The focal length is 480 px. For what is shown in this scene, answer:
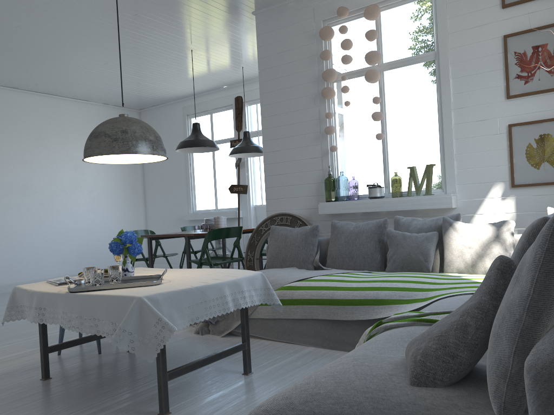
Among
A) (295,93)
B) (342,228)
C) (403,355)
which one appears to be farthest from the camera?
(295,93)

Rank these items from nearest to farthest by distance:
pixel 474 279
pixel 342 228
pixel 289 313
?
pixel 474 279 → pixel 289 313 → pixel 342 228

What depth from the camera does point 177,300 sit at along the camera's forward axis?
2871 mm

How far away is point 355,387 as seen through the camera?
64.1 inches

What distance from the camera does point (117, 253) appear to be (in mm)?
3411

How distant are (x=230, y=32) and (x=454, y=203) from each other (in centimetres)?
394

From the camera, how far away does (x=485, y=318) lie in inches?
58.9

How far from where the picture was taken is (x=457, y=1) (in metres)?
4.63

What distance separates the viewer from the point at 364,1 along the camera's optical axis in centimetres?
518

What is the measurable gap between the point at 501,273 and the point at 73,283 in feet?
9.71

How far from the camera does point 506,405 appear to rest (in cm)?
125

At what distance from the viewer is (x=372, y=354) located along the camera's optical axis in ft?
6.54

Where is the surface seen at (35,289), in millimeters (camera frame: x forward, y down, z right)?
(3233, 497, -1628)

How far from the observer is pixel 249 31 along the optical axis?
6.63m

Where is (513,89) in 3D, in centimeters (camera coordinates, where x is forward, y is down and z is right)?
(435, -115, 214)

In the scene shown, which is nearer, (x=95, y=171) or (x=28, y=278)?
(x=28, y=278)

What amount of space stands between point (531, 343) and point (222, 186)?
8.72 m

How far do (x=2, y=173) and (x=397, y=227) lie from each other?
7.26 m

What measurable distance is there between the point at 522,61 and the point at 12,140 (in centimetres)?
825

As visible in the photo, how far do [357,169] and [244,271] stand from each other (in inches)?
91.5

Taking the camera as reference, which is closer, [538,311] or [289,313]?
[538,311]

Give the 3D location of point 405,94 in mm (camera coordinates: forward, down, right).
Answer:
(5032, -1275, 1348)

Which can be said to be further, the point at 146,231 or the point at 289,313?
the point at 146,231
